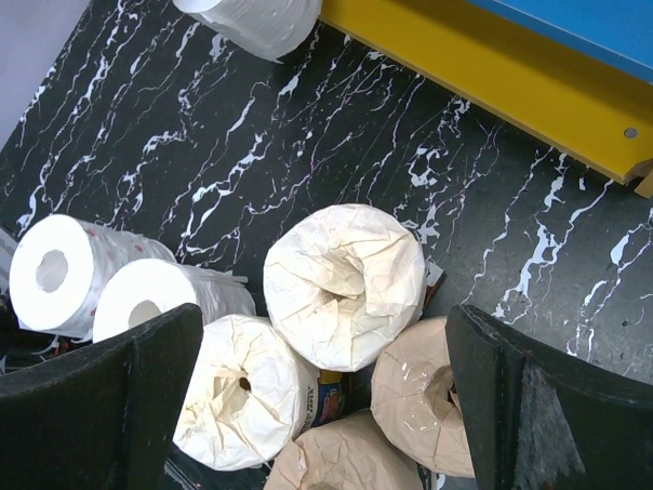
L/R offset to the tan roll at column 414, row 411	51 millimetres right
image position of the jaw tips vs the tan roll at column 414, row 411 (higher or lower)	higher
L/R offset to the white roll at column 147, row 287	161 millimetres left
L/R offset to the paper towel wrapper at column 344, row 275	8 millimetres right
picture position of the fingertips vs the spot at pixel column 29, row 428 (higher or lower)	higher
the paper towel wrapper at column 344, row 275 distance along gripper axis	106 millimetres
